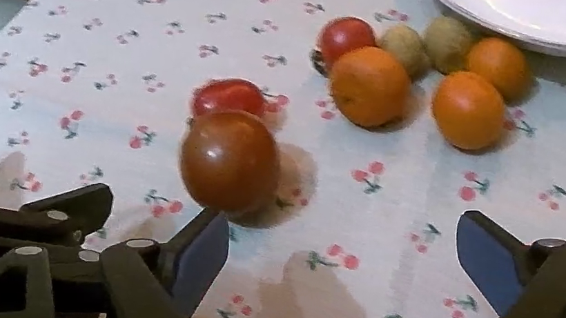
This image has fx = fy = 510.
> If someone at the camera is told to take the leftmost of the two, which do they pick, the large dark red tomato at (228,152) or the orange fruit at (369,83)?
The large dark red tomato
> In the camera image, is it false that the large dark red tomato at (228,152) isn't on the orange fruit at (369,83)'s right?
No
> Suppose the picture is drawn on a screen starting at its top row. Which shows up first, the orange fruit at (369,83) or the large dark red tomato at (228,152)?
The orange fruit
